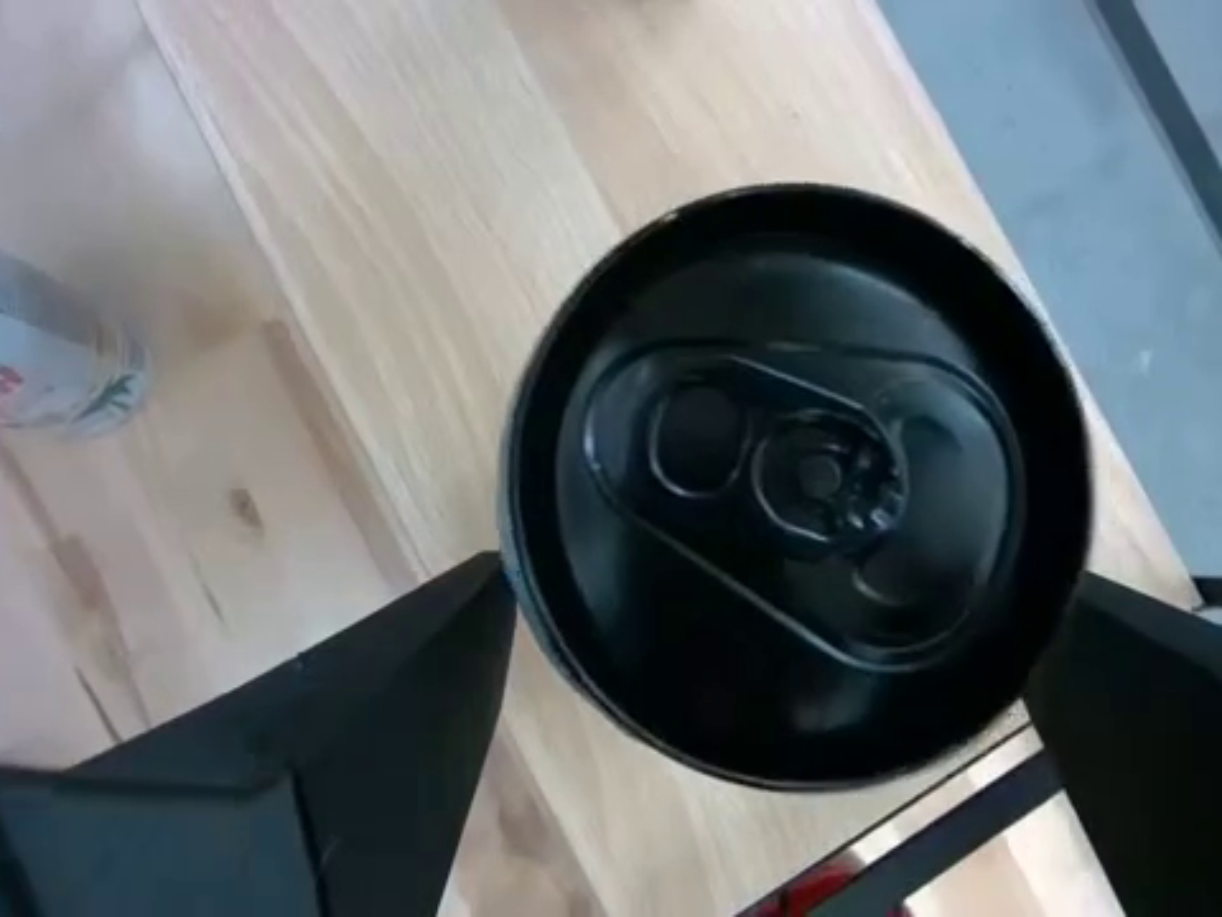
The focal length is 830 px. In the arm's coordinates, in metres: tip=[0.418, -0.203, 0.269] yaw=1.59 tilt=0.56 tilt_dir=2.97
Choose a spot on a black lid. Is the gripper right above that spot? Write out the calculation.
Black lid: pixel (793, 485)
Going straight down, the gripper lands at: (778, 594)
Error right in the picture ~ -0.002 m
Error up in the picture ~ 0.012 m
Picture right, in the arm's axes = (cos(yaw), sin(yaw)) = (cos(1.59), sin(1.59)) = (-0.019, 1.000)
Picture up, in the arm's axes = (-sin(yaw), cos(yaw)) = (-1.000, -0.019)
Move = error right * picture right + error up * picture up = -0.002 * (-0.019, 1.000) + 0.012 * (-1.000, -0.019) = (-0.012, -0.002) m
Target = tip + move = (0.418, -0.203) + (-0.012, -0.002) = (0.406, -0.205) m
Length of the move = sqrt((-0.012)**2 + (-0.002)**2) = 0.012 m
Lined up (within 0.02 m)? 0.012 < 0.02, so yes
